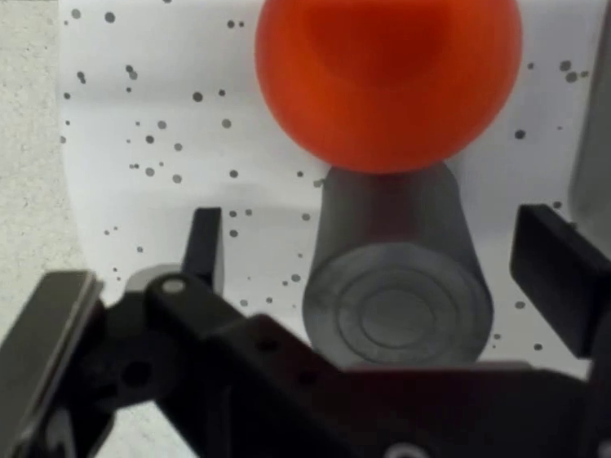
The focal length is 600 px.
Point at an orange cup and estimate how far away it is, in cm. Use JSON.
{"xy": [390, 46], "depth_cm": 16.2}
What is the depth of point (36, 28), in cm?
80.2
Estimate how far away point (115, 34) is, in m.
0.185
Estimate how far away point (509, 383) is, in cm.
9.2
